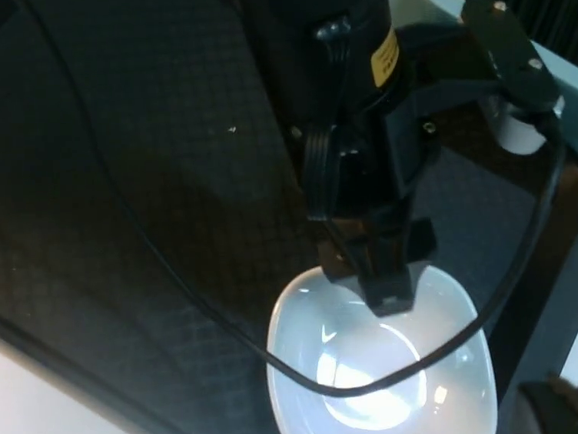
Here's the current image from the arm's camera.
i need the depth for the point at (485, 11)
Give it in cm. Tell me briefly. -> The depth of the point at (485, 11) is 31.1 cm.
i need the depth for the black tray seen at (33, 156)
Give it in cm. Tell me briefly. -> The depth of the black tray seen at (33, 156) is 42.8 cm.
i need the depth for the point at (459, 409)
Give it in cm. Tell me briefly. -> The depth of the point at (459, 409) is 39.6 cm.
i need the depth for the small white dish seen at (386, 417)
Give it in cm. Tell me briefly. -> The depth of the small white dish seen at (386, 417) is 40.0 cm.
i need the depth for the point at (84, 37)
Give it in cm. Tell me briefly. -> The depth of the point at (84, 37) is 46.4 cm.
